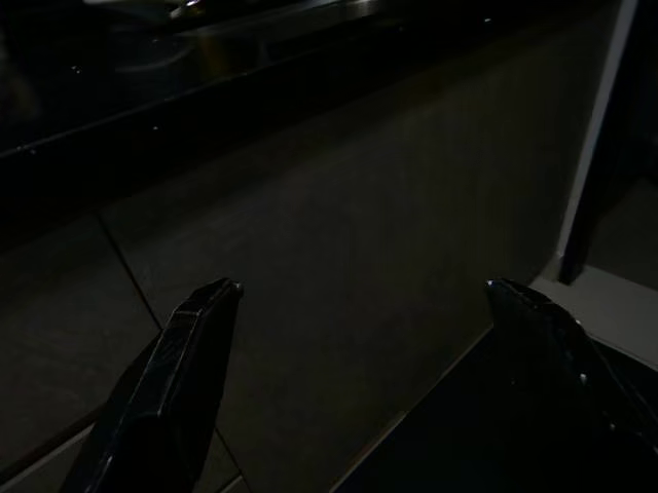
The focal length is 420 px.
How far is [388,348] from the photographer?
2.385ft

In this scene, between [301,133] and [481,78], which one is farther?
[481,78]

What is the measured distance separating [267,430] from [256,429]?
2.4 cm

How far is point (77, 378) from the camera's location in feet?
1.175

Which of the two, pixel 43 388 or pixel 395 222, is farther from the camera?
pixel 395 222

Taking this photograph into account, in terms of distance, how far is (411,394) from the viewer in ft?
2.923

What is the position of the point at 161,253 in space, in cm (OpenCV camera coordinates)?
(-14.8, 1.0, 36.7)

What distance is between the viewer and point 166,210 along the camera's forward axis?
1.165 feet

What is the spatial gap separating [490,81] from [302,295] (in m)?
0.433

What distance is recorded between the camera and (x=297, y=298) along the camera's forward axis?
0.514 m

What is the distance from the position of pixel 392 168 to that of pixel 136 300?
34.2 cm

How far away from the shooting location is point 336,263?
0.539 metres

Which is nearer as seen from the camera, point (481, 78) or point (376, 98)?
point (376, 98)

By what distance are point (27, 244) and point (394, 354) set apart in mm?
600

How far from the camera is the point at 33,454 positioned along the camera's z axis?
358mm

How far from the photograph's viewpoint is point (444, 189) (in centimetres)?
65.4

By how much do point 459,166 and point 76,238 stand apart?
1.762 ft

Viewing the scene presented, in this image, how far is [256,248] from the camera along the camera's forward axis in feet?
1.444

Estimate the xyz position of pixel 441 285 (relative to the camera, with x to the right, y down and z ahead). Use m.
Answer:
(0.205, 0.080, 0.773)

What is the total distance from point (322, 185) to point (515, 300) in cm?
38.6

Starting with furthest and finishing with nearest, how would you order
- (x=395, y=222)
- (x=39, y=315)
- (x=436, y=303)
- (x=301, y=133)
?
1. (x=436, y=303)
2. (x=395, y=222)
3. (x=301, y=133)
4. (x=39, y=315)

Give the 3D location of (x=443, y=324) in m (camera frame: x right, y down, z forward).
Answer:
(0.230, 0.168, 0.853)

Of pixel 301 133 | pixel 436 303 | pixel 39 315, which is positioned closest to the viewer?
pixel 39 315
